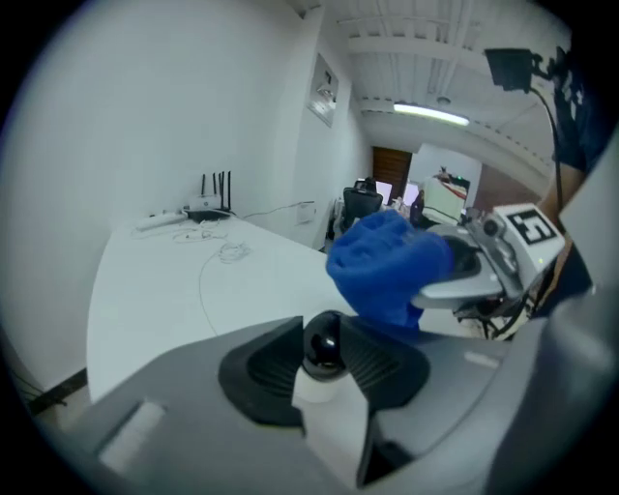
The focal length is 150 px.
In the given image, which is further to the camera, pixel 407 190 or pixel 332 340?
pixel 407 190

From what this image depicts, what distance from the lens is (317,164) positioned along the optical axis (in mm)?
1257

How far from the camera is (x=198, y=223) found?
523 millimetres

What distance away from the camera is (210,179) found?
2.291 ft

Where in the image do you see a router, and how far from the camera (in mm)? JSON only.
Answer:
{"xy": [208, 208], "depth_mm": 549}

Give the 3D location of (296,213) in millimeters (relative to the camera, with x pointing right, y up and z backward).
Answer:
(-161, 279, -1220)

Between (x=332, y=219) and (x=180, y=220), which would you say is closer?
(x=180, y=220)

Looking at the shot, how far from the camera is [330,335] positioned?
0.338 feet

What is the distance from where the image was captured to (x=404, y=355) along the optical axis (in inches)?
1.80

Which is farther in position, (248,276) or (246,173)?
(246,173)

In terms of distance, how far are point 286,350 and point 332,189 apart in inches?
72.98

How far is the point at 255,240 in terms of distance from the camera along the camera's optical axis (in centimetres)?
48.1

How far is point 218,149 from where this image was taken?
66.0 centimetres

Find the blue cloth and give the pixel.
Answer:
[387,266]

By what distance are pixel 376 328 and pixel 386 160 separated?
493.4 centimetres

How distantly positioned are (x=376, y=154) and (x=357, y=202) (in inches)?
132.07

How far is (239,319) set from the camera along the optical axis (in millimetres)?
208

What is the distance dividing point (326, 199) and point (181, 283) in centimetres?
163.1

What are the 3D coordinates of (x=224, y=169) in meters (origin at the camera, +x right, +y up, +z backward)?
(-0.557, 0.469, -0.752)
